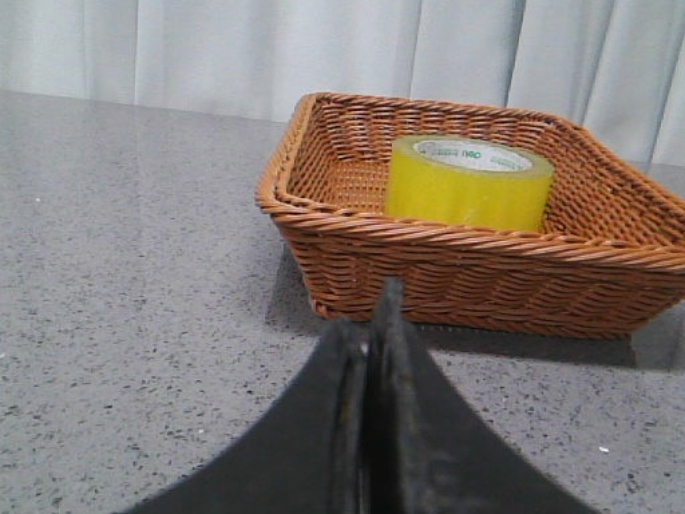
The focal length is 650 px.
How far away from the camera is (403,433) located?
80 millimetres

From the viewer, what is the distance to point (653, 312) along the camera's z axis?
32.8cm

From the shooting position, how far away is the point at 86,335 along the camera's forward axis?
1.021 feet

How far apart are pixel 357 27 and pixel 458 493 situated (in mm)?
719

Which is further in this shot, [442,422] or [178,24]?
[178,24]

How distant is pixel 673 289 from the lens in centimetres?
31.1

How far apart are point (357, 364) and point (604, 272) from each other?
226 mm

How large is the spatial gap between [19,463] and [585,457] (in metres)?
0.207

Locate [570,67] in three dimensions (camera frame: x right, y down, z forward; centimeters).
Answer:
(26.4, -21.9, 73.8)

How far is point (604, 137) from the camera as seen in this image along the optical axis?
0.778m

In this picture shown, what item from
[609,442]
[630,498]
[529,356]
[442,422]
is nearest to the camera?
[442,422]

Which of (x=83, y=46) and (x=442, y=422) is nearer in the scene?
(x=442, y=422)

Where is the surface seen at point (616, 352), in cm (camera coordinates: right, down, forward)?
(14.3, 5.0, 34.0)

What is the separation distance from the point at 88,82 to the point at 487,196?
0.549 meters

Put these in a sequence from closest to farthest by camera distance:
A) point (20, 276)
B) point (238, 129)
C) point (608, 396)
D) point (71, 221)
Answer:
point (608, 396) < point (20, 276) < point (71, 221) < point (238, 129)

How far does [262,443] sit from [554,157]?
0.529 m

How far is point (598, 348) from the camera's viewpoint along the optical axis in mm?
343

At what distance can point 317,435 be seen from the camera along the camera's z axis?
0.261 ft

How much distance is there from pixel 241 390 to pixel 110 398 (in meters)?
0.051

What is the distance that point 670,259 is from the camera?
292 mm

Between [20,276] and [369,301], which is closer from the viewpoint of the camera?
[369,301]

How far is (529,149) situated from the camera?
0.595m

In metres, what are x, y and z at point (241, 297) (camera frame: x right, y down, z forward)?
(-0.054, 0.022, 0.358)
